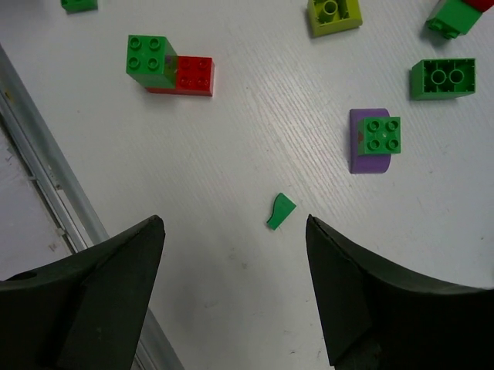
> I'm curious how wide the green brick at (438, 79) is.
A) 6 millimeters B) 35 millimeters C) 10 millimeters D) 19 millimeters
B
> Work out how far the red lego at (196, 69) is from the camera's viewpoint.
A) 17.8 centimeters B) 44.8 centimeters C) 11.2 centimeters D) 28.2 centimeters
D
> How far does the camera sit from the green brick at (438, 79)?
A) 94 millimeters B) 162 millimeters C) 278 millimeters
C
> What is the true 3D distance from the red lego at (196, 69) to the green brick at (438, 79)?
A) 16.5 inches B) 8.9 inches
B
